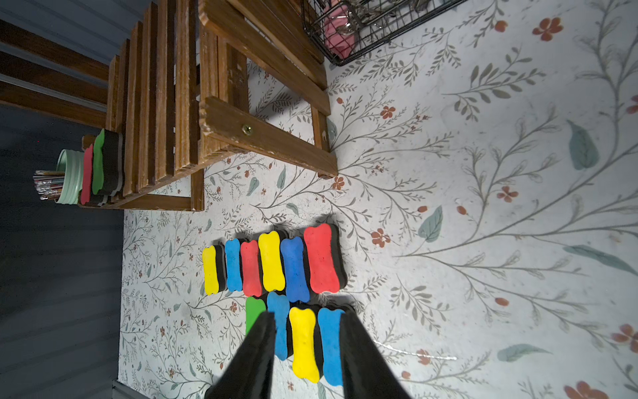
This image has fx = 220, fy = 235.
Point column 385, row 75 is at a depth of 25 cm.
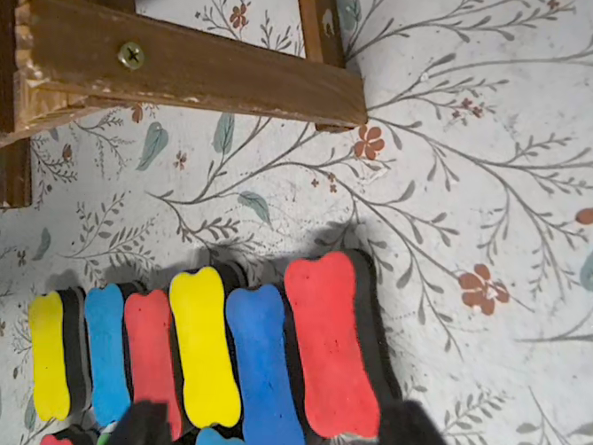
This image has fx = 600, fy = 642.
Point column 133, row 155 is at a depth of 38 cm.
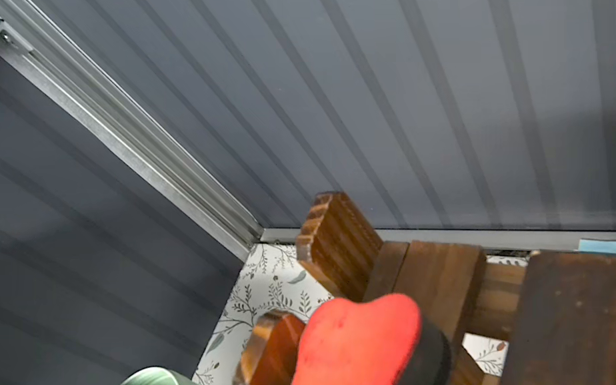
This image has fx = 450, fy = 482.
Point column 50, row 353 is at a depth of 49 cm.
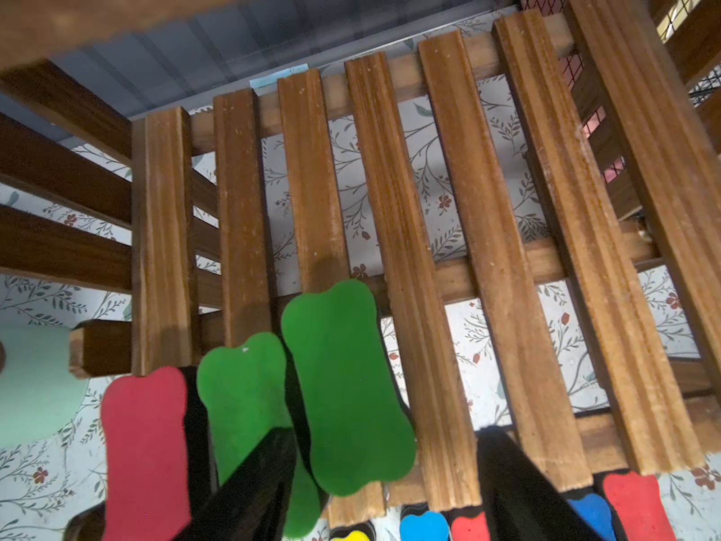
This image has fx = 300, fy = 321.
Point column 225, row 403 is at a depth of 12 cm.
